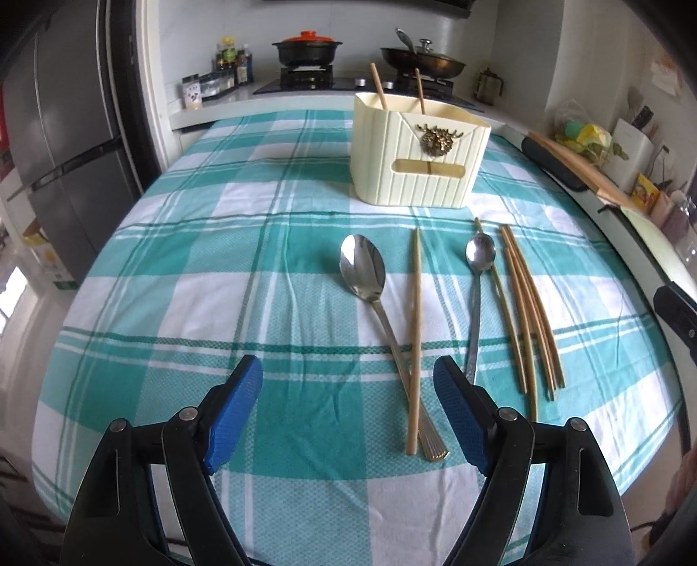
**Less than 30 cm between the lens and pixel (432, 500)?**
yep

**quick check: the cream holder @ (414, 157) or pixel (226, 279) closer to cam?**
pixel (226, 279)

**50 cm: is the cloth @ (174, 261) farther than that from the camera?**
nope

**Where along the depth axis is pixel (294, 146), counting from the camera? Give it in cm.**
45.2

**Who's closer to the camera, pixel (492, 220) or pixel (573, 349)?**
pixel (573, 349)

